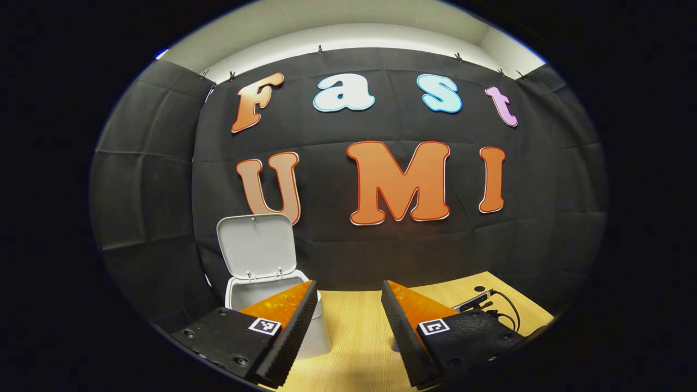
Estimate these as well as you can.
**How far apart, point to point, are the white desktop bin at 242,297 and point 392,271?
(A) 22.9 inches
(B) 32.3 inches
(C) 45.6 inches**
A

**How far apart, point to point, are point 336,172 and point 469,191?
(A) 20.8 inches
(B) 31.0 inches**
A

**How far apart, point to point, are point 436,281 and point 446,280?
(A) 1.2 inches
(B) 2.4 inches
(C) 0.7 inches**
B

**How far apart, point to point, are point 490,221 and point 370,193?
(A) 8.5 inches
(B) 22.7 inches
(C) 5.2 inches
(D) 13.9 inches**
B

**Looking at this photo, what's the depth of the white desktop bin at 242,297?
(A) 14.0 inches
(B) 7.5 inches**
A

